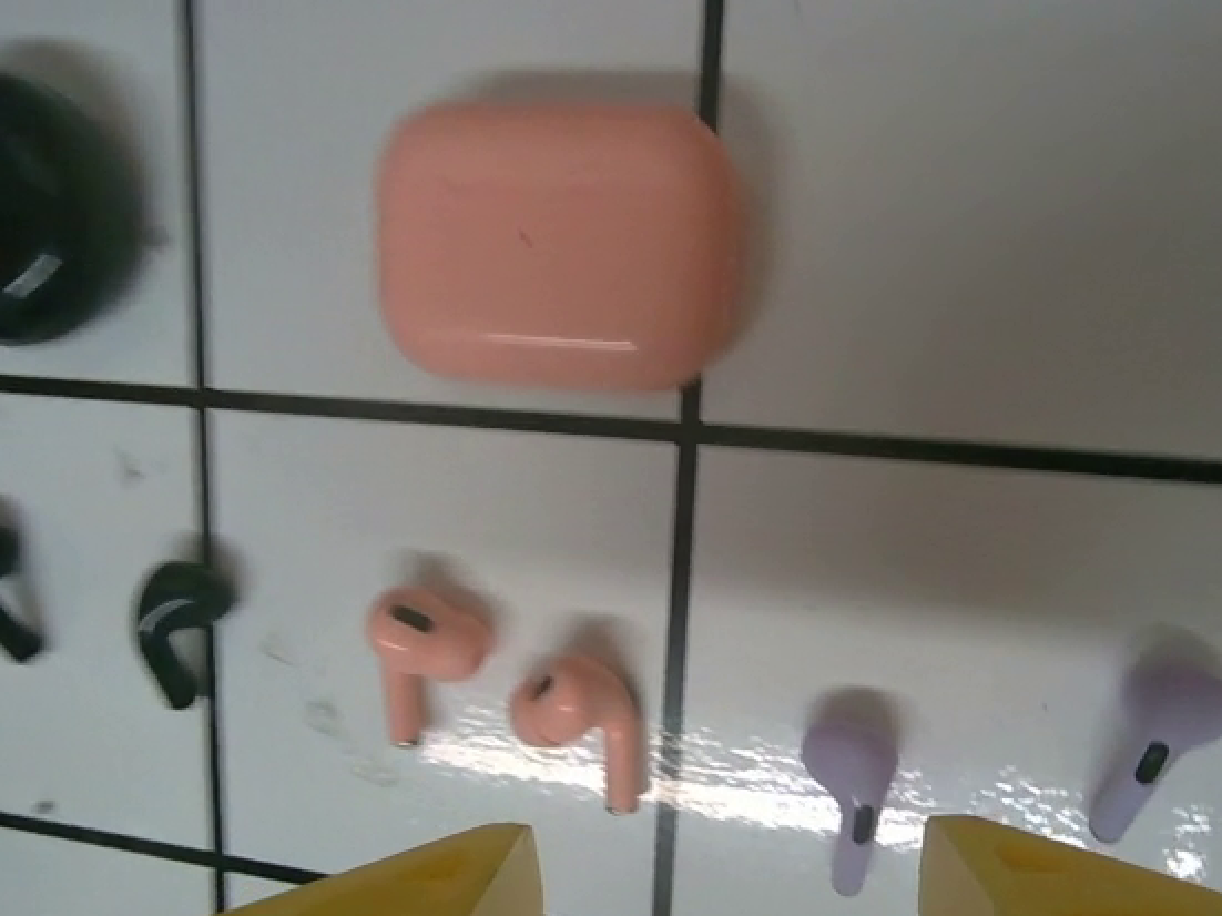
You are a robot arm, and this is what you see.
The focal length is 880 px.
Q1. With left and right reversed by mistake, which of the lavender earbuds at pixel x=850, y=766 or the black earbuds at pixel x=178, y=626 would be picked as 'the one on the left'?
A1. the lavender earbuds

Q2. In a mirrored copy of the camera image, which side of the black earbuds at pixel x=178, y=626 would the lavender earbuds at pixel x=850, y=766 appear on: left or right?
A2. left

